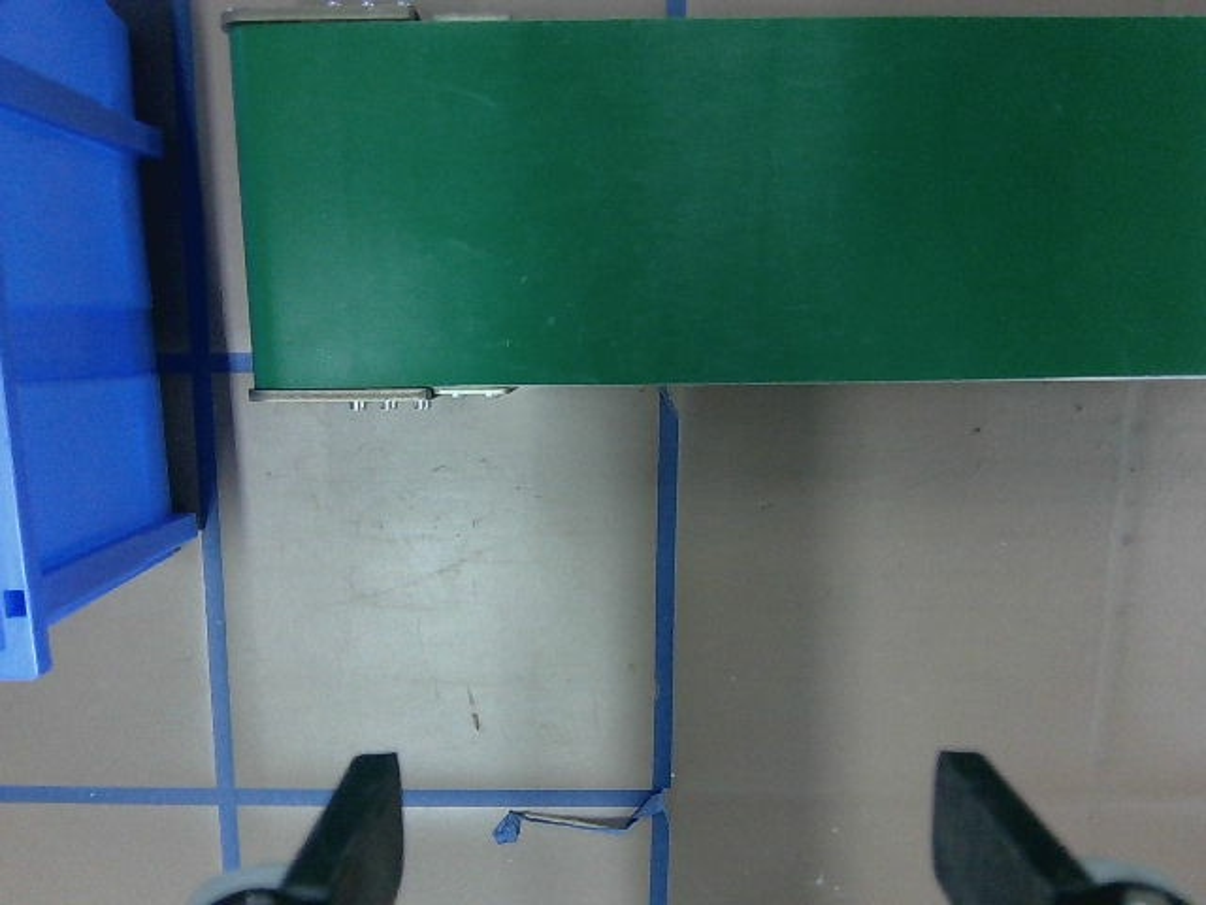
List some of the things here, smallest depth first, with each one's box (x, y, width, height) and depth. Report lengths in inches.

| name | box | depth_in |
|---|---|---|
| green conveyor belt | [230, 19, 976, 369] | 14.6 |
| blue plastic bin | [0, 0, 196, 681] | 14.7 |

